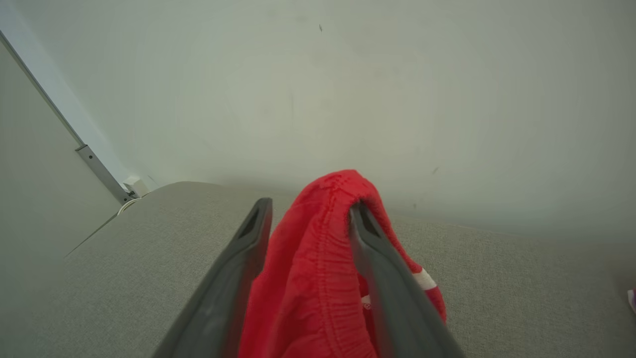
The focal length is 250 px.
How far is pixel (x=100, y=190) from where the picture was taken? Depth: 86.0 centimetres.
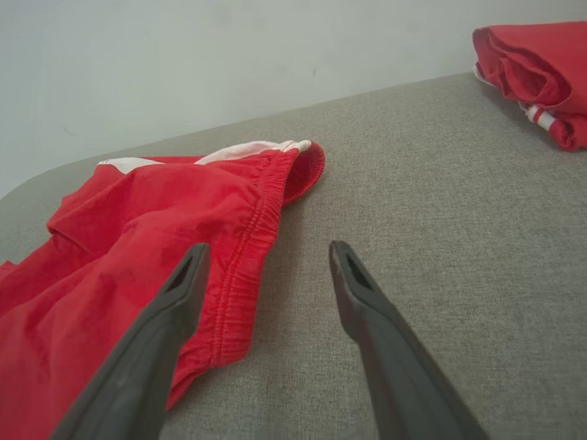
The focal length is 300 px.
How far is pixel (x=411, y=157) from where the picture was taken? Depth: 22.9 centimetres.
